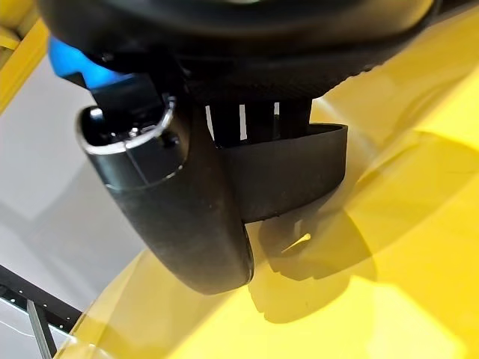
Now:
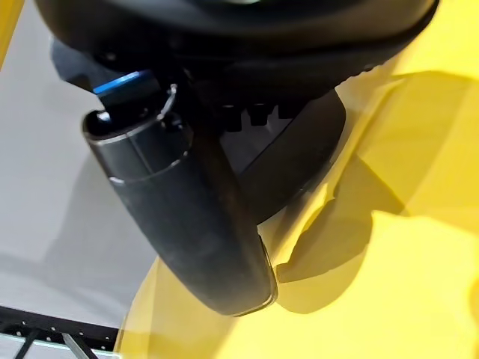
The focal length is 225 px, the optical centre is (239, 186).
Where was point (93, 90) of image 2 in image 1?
on the gripper
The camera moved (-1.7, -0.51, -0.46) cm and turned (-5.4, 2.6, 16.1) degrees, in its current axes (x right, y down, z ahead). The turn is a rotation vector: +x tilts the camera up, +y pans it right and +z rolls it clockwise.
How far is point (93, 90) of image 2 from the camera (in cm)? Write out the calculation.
Match in image 1: it moves with the camera, so can't triangulate
Depth by eye ≈ 4.8 cm
